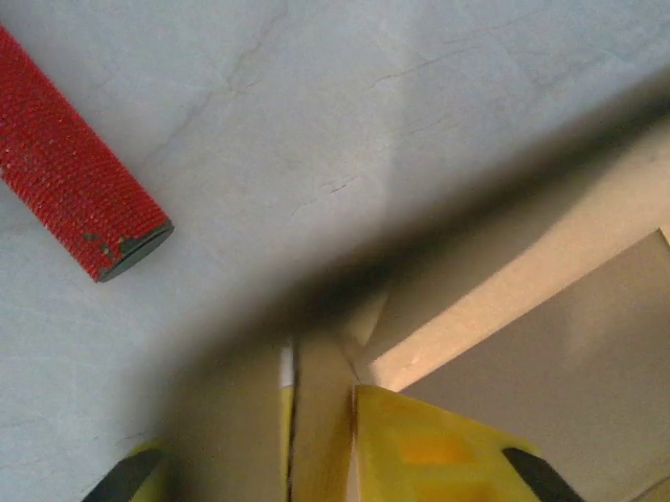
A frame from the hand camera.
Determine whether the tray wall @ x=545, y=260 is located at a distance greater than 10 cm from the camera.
Yes
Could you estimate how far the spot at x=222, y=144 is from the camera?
Maybe 19.8 cm.
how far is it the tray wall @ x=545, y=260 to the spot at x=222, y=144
They're about 18.5 cm apart.
